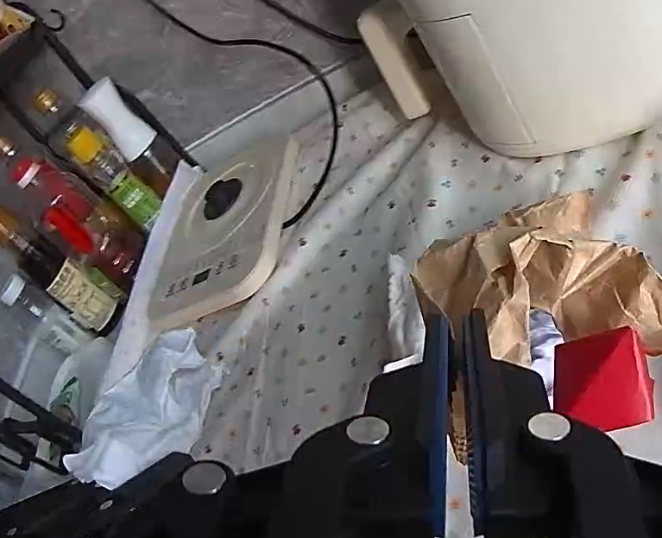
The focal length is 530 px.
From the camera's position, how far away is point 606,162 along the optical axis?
320mm

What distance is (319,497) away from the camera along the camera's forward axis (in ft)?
0.229

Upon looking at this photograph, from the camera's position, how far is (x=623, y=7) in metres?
0.243

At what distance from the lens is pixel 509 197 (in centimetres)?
36.0

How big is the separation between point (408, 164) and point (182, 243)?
0.274 metres

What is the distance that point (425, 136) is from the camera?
45.7 centimetres

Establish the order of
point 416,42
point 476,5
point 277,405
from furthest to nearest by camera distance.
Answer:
point 416,42
point 277,405
point 476,5

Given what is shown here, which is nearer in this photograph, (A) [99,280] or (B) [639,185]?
(B) [639,185]

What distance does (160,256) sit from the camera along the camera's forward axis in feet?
1.986

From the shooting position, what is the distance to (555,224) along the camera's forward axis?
0.940 ft

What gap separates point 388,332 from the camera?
32.4cm

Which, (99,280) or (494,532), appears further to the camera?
(99,280)

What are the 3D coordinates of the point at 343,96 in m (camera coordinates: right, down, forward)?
(0.010, -0.194, 0.580)

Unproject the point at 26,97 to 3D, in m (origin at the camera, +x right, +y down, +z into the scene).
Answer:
(-0.451, -0.218, 0.644)

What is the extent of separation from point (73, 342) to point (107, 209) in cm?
17.4

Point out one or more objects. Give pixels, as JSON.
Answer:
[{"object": "crumpled brown paper bag", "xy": [559, 278]}, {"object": "red box", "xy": [604, 378]}]

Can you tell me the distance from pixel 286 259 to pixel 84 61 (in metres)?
0.407

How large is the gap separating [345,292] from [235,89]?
0.336 meters
